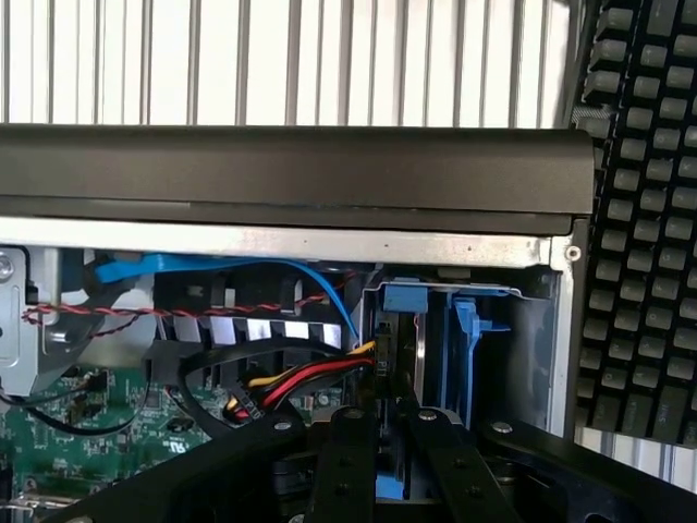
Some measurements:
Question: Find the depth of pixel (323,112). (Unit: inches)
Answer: Looks like 12.9 in.

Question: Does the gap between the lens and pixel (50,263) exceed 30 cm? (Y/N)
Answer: N.

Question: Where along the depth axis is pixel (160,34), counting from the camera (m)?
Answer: About 0.337 m.

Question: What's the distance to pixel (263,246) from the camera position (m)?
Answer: 0.153 m, roughly.

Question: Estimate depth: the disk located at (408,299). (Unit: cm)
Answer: Somewhere near 15.9 cm.

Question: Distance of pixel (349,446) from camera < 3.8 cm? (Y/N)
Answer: N.

